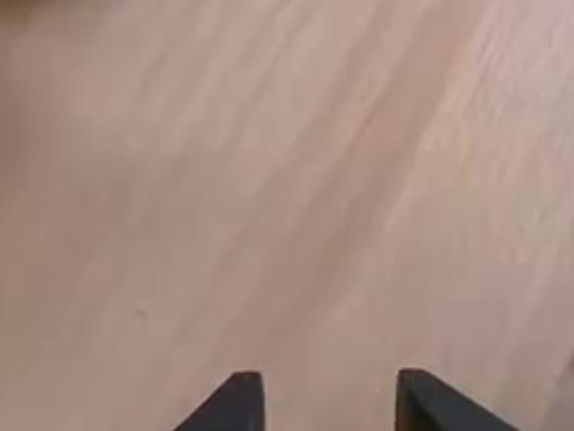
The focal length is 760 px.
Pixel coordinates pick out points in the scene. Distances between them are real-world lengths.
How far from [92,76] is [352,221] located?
62mm

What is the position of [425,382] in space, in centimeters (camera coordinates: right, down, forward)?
(1.8, 2.2, 9.9)

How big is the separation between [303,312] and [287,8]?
62mm

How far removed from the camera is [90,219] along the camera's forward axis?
15.2 centimetres

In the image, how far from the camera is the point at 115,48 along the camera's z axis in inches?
6.30

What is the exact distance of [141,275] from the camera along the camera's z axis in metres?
0.148

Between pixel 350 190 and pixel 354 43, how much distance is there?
0.030 m

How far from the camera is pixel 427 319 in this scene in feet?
0.461

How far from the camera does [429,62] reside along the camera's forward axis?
0.499 feet

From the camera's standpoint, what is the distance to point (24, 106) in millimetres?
159

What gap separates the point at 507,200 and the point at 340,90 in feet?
0.126

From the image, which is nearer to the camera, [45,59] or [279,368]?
[279,368]

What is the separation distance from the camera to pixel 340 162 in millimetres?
149

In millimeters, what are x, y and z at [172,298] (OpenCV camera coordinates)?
(-22, 16, 146)

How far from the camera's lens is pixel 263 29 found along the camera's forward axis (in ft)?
0.517

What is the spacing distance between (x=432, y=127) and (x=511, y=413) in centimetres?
5.5

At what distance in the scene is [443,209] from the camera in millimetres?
145

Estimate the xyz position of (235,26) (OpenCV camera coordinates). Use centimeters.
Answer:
(-1.1, -3.8, 15.8)

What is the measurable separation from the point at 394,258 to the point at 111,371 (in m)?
0.058
